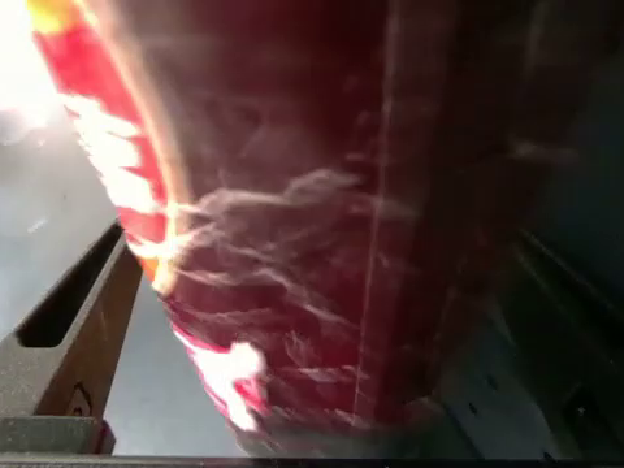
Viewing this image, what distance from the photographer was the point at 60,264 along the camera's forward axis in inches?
9.36

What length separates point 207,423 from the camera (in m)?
0.181

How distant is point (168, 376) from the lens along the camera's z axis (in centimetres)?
19.7

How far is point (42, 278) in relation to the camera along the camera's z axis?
0.231 metres

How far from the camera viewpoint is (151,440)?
178 millimetres
